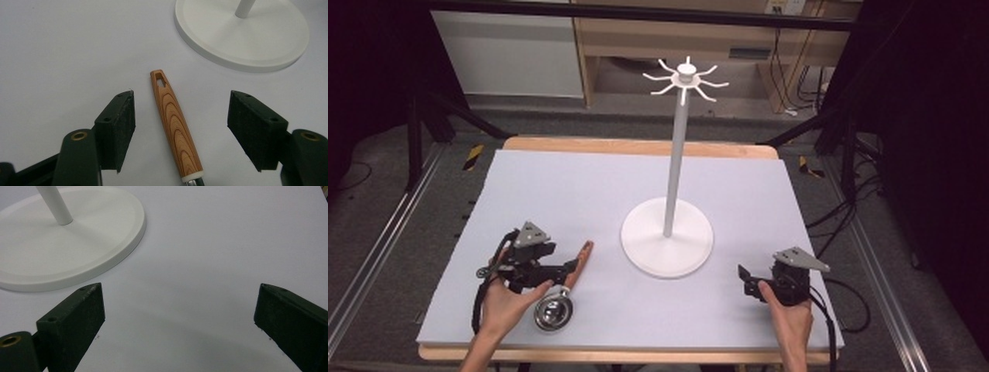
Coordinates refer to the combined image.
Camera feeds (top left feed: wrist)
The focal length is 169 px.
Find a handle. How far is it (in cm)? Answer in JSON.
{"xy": [175, 125], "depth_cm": 15.5}
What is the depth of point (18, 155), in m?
0.152
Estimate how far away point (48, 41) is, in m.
0.222
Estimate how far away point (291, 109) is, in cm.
19.4
